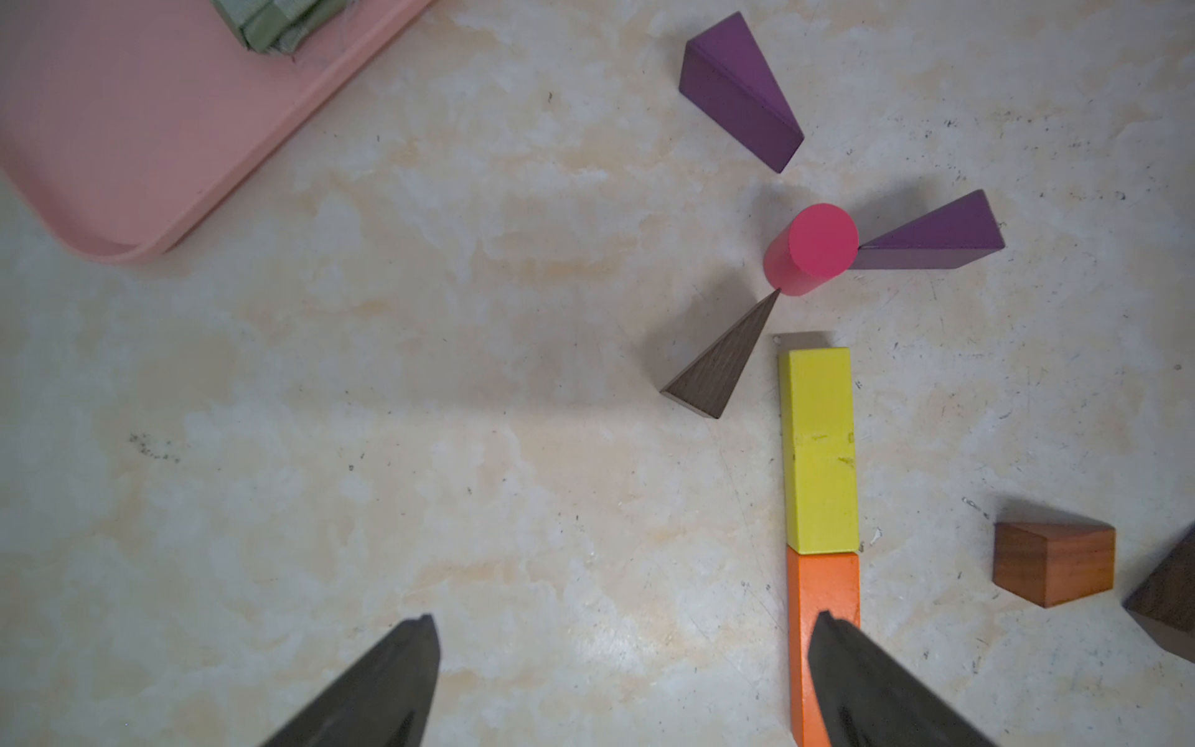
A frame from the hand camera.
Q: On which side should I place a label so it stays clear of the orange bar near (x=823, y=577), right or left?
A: Left.
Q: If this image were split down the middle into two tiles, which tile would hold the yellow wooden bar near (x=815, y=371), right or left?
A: Right.
